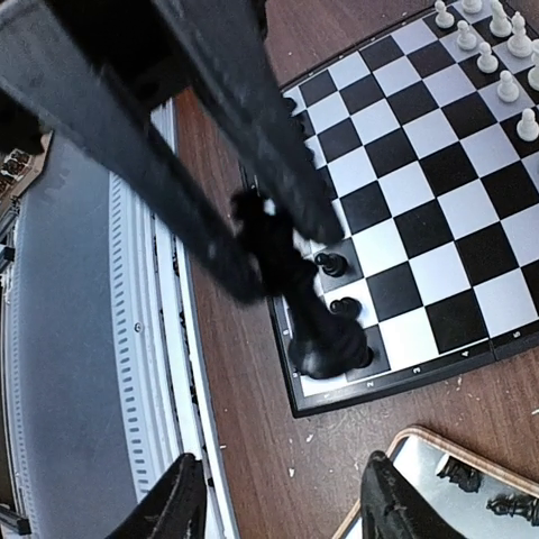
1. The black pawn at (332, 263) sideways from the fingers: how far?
3.6 cm right
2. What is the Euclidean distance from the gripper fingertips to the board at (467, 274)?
17.2 cm
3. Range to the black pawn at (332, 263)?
25.3 cm
